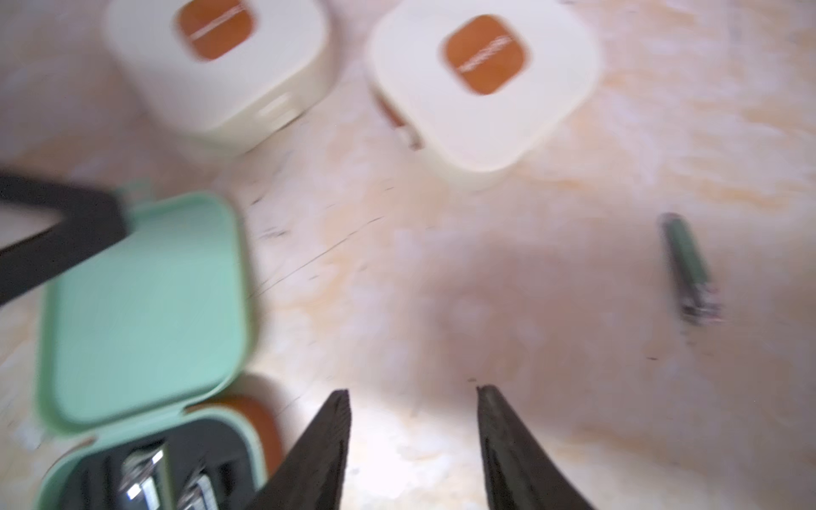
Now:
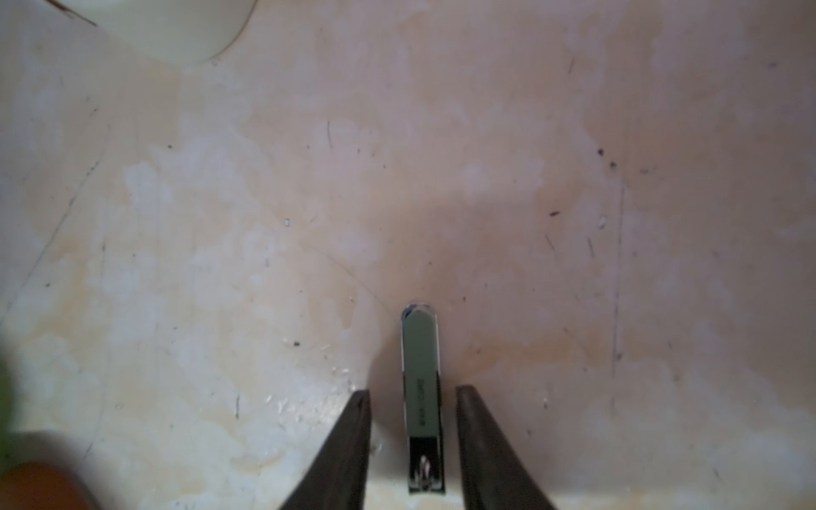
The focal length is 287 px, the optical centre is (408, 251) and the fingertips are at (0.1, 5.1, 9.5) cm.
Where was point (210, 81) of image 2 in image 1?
[468, 203]
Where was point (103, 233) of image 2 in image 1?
[366, 260]
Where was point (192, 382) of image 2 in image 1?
[390, 380]
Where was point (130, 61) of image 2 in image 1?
[422, 171]
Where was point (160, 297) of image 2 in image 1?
[389, 315]
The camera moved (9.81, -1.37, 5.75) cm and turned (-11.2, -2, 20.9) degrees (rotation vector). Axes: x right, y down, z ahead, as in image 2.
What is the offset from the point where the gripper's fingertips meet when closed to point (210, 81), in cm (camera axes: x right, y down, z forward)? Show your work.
Match in image 1: (468, 203)
Lens distortion: small
With the camera's turn undone = (468, 203) rotated by (11.2, 2, -20.9) degrees = (449, 121)
Shift in x = 449 - 210 = 239 px
Pixels from centre = 449 - 408 = 41 px
Depth = (focal length * move right - pixels from centre * move ahead) / shift = (287 * 9.81 - 41 * 5.75) / 239 = (2815.47 - 235.75) / 239 = 2579.72 / 239 = 10.8 cm
Right of the camera: about -7.5 cm
Down from the camera: about -6.0 cm
From the fingertips = (right, down, depth) - fingertips = (-7.5, -6.0, 10.8) - (0.1, 5.1, 9.5) = (-7.6, -11.1, 1.3) cm
Between the fingers? no
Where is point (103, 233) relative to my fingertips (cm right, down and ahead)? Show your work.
Match in image 1: (366, 260)
Lens distortion: small
With the camera's turn undone = (366, 260) rotated by (11.2, 2, -20.9) degrees = (372, 218)
Shift in x = 372 - 103 = 269 px
Pixels from centre = 372 - 408 = -36 px
Depth = (focal length * move right - pixels from centre * move ahead) / shift = (287 * 9.81 - (-36) * 5.75) / 269 = (2815.47 - (-207)) / 269 = 3022.47 / 269 = 11.2 cm
Right of the camera = (x - centre x) * depth / focal length = (103 - 408) * 11.2 / 287 = -11.9 cm
Down from the camera = (y - centre y) * depth / focal length = (233 - 251) * 11.2 / 287 = -0.7 cm
From the fingertips = (right, down, depth) - fingertips = (-11.9, -0.7, 11.2) - (0.1, 5.1, 9.5) = (-12.0, -5.8, 1.7) cm
Between the fingers? no
